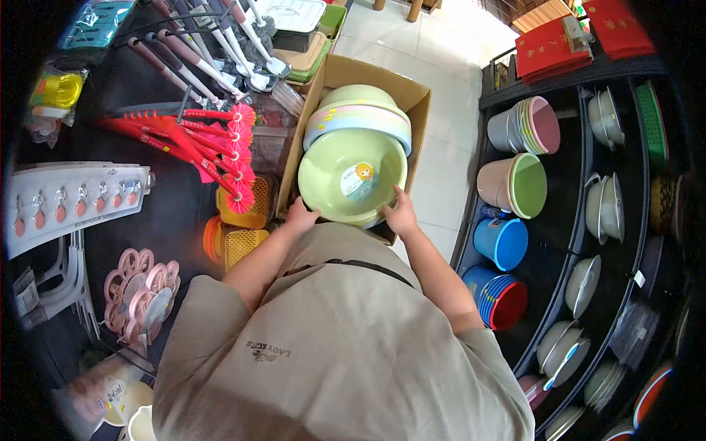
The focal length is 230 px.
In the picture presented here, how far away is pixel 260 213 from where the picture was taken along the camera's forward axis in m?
0.981

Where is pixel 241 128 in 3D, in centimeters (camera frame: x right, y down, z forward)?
(-35.2, -29.7, 60.6)

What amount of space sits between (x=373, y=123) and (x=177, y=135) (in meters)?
0.513

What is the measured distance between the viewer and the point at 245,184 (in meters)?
0.630

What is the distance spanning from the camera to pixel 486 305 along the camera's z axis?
46.26 inches

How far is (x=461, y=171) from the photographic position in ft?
5.142

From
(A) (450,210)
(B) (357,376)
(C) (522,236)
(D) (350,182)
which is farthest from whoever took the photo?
(A) (450,210)

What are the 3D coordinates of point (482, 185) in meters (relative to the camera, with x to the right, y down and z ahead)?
(0.862, -0.252, 1.334)

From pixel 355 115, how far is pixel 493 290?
1.294 meters

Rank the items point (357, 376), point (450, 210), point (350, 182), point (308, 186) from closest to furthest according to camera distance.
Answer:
point (357, 376) < point (308, 186) < point (350, 182) < point (450, 210)

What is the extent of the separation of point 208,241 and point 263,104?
751mm

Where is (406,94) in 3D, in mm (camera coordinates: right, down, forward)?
(188, -458, 704)

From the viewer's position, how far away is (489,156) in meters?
1.442

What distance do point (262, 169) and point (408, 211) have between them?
76.1 cm

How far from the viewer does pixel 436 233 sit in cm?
165.2

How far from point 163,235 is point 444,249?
1.912 meters

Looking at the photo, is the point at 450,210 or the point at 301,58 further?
the point at 450,210

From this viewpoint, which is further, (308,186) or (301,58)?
(301,58)

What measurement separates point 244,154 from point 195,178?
497 millimetres

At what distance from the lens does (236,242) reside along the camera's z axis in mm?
953

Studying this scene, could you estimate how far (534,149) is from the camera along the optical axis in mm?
1007

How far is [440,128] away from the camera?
57.51 inches

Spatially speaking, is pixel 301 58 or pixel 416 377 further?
pixel 301 58
